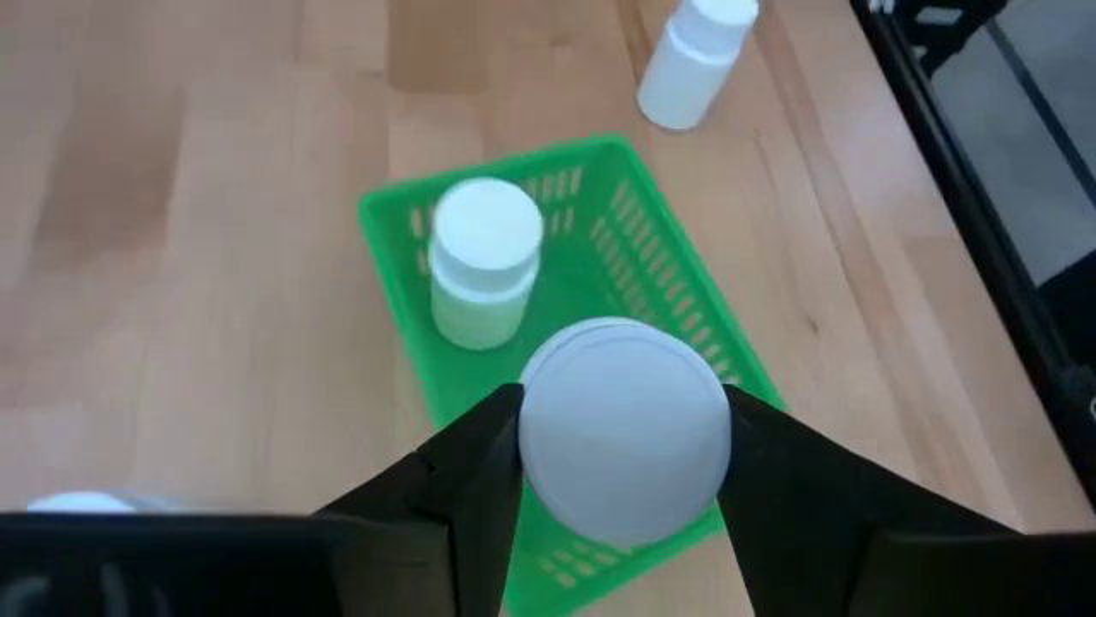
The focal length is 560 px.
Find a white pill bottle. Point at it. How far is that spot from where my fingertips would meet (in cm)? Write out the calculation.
Where the fingertips would meet: pixel (604, 411), depth ≈ 11.0 cm
White pill bottle: pixel (625, 425), depth ≈ 9.8 cm
Forward = object depth − fingertip depth = 9.8 − 11.0 = -1.2 cm
Right of the fingertips ≈ 0.3 cm
Down from the fingertips ≈ 0.1 cm
Total distance = √(forward² + right² + down²) = √((-1.2)² + 0.3² + 0.1²) = 1.2 cm
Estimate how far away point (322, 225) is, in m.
0.255
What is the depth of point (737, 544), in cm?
9.0
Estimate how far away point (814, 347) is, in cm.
28.0
